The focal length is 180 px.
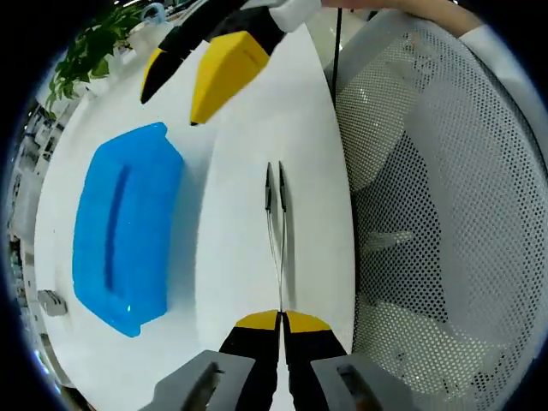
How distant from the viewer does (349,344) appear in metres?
0.122

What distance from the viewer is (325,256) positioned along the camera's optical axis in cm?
13.6

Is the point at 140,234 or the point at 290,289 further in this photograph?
the point at 290,289

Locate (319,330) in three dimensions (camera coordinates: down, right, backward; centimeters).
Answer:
(5.3, 1.7, -7.6)

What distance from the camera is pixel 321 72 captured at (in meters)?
0.181

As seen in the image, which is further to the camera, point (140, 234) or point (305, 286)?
point (305, 286)

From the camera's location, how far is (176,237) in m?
0.139

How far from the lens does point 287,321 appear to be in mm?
87

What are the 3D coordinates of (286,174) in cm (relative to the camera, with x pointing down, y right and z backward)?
(-4.0, 0.2, -14.9)

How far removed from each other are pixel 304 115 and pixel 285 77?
3.10 inches

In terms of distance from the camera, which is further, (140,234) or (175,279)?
(175,279)

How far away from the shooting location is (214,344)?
12.2cm

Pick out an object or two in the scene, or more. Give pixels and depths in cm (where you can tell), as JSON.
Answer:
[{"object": "tweezers", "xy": [282, 195], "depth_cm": 14.1}, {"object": "chair", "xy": [445, 170]}]

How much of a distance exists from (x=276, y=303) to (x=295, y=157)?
122 mm

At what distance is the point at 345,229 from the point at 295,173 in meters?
0.063

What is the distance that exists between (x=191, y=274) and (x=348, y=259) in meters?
0.130

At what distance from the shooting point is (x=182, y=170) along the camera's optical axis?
5.92 inches

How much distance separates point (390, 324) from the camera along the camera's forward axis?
12.3cm
